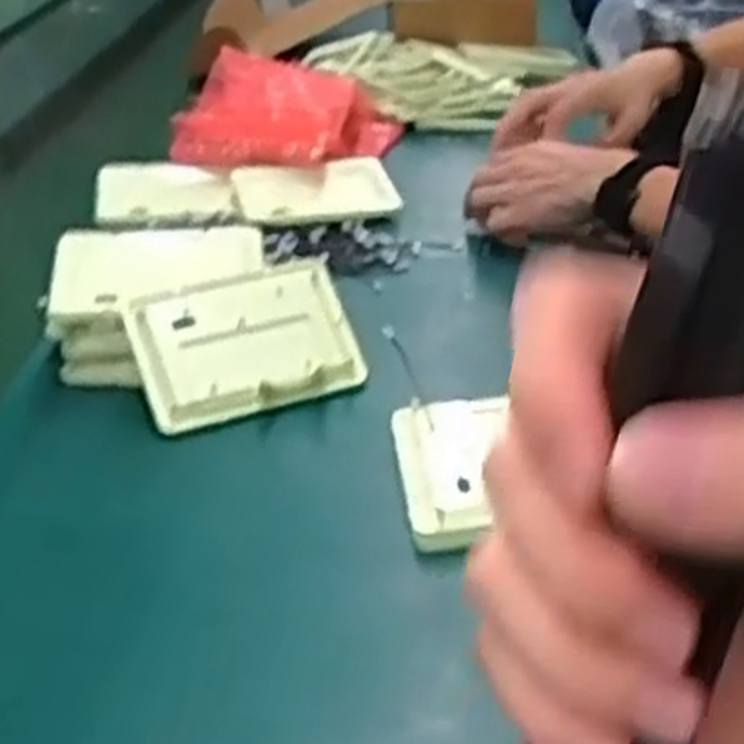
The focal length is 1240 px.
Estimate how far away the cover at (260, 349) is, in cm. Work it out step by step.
Opposite edges: (138, 374), (347, 319)
True size ~ 13.9 cm
Apparent size = sqrt((347 - 138)**2 + (374 - 319)**2) = 216 px
Distance = focal length * true size / apparent size = 1240 * 13.9 / 216 = 79.8 cm
